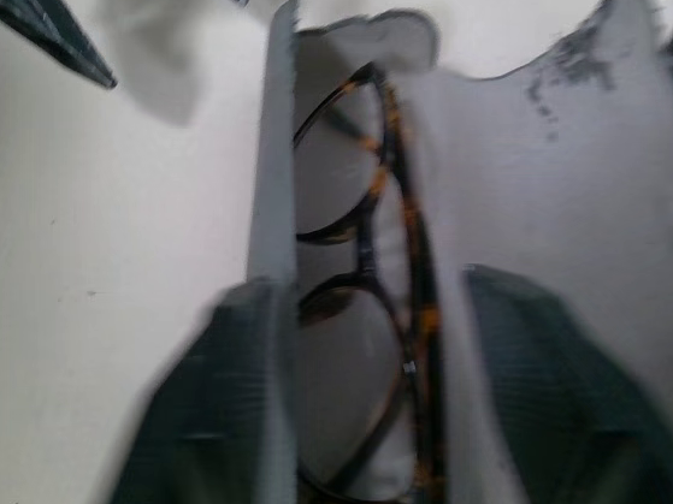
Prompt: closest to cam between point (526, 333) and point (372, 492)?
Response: Point (526, 333).

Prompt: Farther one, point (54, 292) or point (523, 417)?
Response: Point (54, 292).

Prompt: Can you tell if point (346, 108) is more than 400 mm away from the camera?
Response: No.

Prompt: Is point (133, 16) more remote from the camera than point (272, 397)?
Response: Yes.

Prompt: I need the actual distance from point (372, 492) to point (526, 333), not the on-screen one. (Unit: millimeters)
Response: 65 mm.

